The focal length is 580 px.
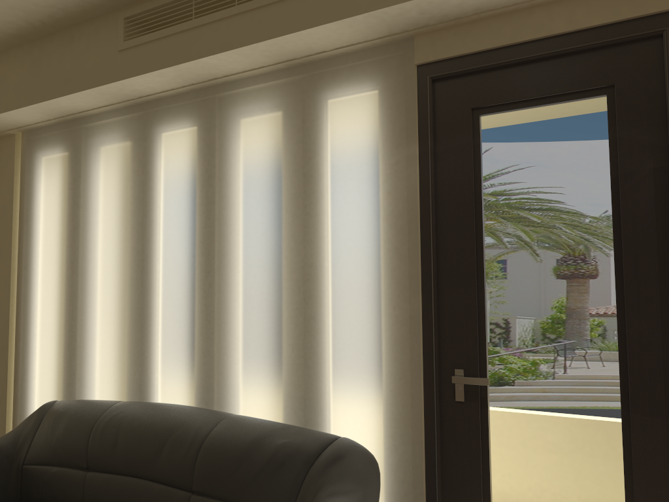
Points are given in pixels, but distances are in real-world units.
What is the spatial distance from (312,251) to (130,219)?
1264 millimetres

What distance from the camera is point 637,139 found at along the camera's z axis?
2133mm

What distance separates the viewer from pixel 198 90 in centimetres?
317

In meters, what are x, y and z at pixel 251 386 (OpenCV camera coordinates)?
(-0.41, 0.67, 2.88)

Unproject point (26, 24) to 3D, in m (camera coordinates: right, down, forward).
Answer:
(-1.74, -1.28, 3.28)

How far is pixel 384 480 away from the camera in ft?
8.20

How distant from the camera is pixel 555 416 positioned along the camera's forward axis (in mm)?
2244

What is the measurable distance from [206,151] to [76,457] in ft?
5.51

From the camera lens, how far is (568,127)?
229 centimetres

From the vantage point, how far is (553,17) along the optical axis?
2.27 metres

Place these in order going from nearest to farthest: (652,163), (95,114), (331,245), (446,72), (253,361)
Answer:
(652,163) < (446,72) < (331,245) < (253,361) < (95,114)

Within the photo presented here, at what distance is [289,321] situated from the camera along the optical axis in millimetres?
2789

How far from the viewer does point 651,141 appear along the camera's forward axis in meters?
2.11

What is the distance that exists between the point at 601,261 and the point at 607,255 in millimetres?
28

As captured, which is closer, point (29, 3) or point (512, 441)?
point (512, 441)

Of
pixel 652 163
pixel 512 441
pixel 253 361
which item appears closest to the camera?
pixel 652 163

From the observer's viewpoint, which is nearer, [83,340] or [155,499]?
[155,499]

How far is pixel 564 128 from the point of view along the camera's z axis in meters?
2.29

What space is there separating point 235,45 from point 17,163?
2.23 metres

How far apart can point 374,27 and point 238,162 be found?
982 millimetres

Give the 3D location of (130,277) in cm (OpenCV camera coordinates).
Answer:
(-118, 15, 335)

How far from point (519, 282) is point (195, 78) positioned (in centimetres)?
194
